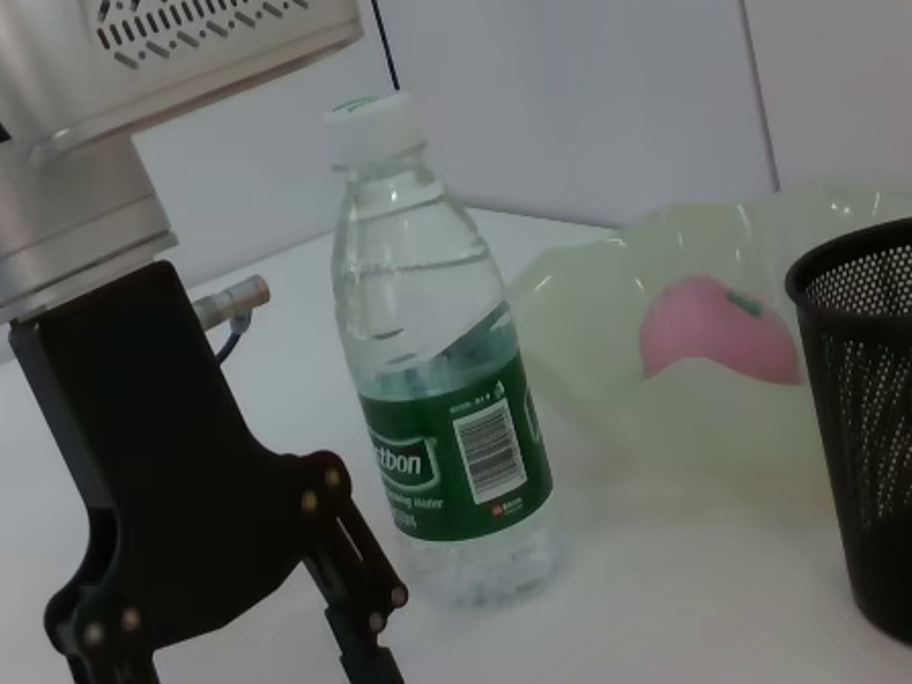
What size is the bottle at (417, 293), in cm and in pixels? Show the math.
True size: about 17.9 cm
Endpoints: (369, 101), (495, 600)
Size in pixels = sqrt((495 - 369)^2 + (600 - 101)^2) = 515 px
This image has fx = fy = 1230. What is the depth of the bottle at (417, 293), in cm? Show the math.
Depth = focal length * true size / size in pixels = 1230 * 17.9 / 515 = 42.8 cm
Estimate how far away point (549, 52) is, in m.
0.838
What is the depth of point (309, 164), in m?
1.020
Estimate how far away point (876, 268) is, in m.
0.393
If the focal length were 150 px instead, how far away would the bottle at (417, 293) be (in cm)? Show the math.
Depth = focal length * true size / size in pixels = 150 * 17.9 / 515 = 5.2 cm
